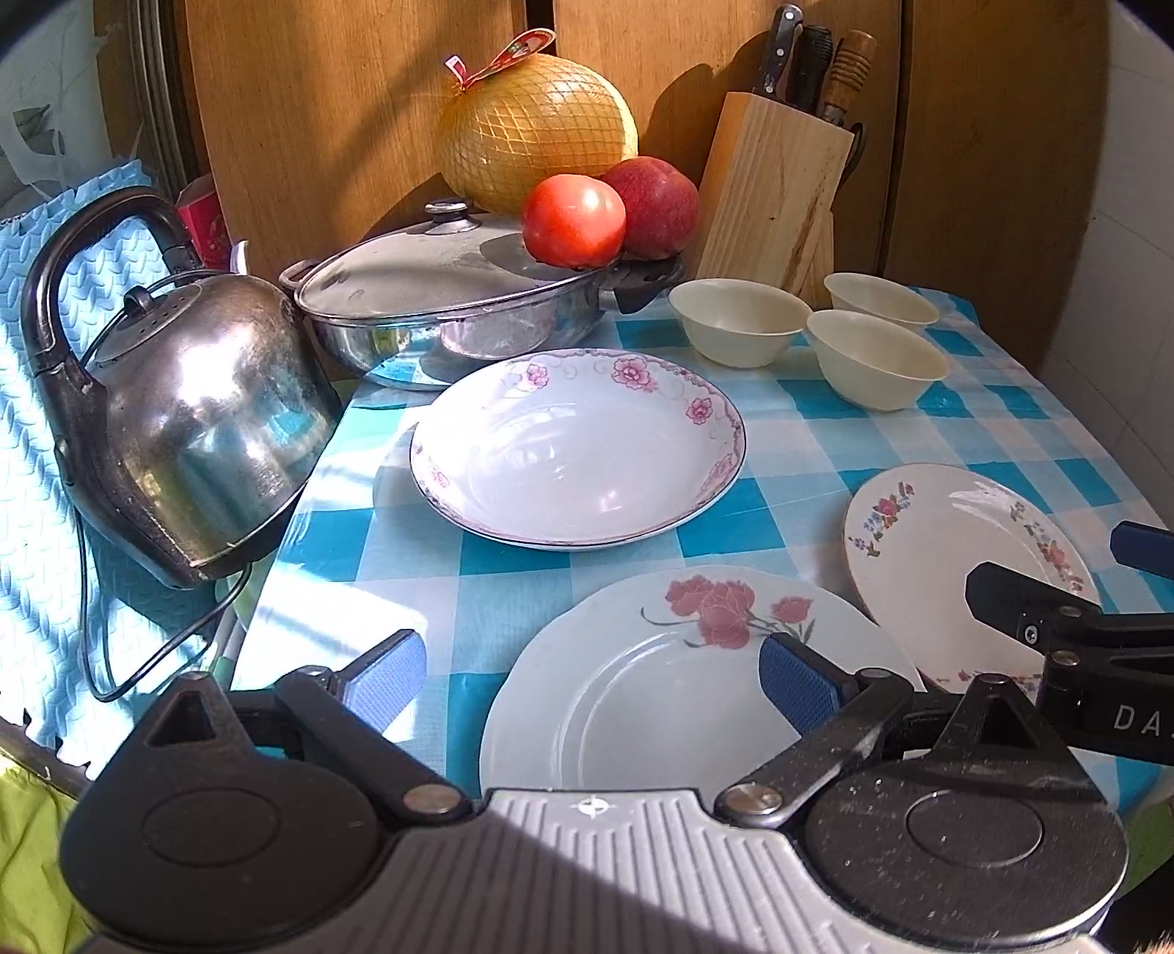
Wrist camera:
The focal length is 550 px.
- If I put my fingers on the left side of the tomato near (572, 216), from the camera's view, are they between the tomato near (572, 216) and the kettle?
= yes
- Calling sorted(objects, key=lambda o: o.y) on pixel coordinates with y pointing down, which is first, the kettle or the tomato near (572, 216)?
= the tomato
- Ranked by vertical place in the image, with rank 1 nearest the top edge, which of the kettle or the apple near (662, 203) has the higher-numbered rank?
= the kettle
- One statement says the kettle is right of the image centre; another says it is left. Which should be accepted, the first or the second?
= the second
